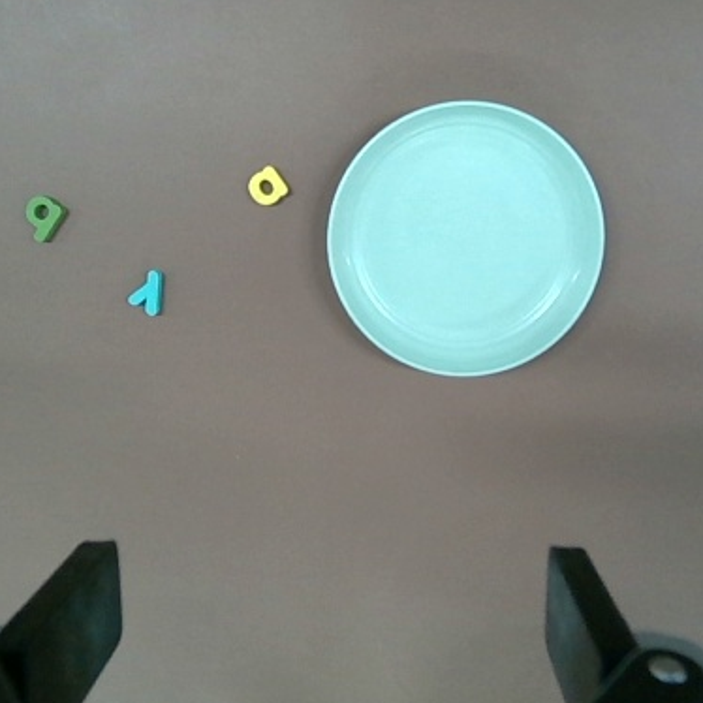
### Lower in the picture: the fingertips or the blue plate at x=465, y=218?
the fingertips

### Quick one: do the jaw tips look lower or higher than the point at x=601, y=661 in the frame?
higher

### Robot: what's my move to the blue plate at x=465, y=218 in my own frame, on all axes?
right 71 mm, then up 74 mm, then forward 385 mm

